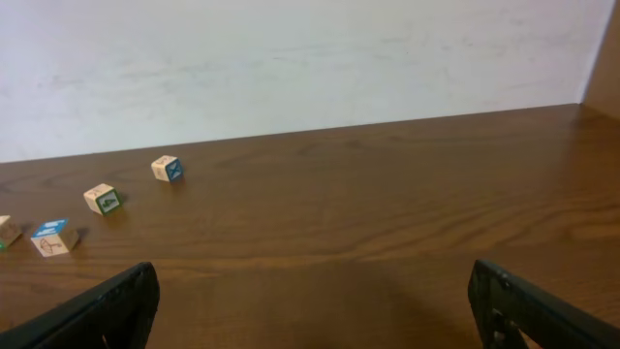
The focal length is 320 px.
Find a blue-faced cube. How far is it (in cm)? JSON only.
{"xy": [167, 166], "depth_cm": 48.5}
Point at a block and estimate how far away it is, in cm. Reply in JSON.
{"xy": [54, 237], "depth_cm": 36.2}
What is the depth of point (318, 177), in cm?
46.6
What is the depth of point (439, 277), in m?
0.294
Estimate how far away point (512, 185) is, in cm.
40.6
